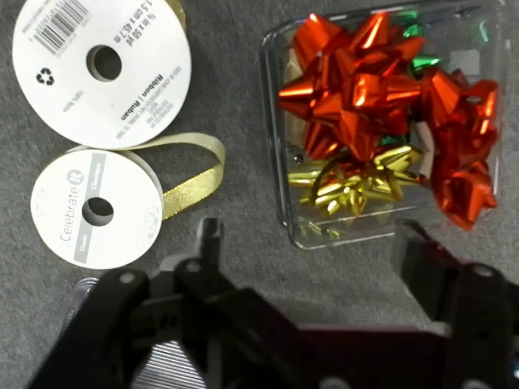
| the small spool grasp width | 83 millimetres. |
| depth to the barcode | 218 millimetres. |
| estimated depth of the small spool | 258 millimetres. |
